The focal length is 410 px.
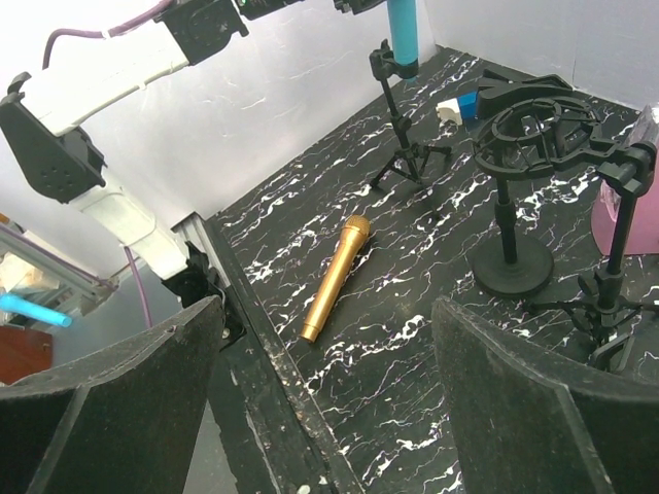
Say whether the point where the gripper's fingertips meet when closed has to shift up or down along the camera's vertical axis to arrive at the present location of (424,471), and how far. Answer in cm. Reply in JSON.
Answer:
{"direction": "down", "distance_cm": 24.6}

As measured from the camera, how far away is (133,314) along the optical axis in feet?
2.841

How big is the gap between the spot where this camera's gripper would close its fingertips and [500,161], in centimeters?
25.3

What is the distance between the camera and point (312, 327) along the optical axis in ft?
2.086

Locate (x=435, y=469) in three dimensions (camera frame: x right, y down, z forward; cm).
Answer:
(12.5, 26.1, 47.8)

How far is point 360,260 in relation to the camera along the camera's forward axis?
706 millimetres

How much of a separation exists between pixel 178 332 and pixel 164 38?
0.433 metres

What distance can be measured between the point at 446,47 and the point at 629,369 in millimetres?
828

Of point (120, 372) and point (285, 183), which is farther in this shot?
point (285, 183)

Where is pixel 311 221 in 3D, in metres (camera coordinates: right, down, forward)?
(-0.037, -0.059, 0.814)

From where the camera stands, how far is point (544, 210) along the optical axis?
2.044ft

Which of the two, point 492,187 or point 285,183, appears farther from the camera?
point 285,183

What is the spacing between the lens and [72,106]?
1.474ft

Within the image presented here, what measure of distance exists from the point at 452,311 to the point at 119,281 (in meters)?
0.993

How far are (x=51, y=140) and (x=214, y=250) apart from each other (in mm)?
453

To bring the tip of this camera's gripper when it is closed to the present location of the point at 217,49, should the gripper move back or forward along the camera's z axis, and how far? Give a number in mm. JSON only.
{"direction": "forward", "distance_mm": 297}

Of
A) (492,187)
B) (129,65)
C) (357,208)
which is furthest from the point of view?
(357,208)

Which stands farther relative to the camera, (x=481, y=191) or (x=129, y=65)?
(x=481, y=191)

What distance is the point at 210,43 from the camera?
44.1cm

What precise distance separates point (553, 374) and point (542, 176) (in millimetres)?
270

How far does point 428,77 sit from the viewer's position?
943 mm

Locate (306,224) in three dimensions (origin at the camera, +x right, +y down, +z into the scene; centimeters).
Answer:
(-4.8, -5.3, 81.3)

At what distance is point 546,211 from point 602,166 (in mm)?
382

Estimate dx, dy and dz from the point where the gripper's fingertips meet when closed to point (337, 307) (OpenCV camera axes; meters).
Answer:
(0.013, 0.073, 0.522)

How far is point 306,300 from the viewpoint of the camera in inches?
27.73

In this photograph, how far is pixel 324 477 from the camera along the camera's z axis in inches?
20.70

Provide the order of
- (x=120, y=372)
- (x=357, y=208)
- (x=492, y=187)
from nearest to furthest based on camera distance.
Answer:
(x=120, y=372), (x=492, y=187), (x=357, y=208)
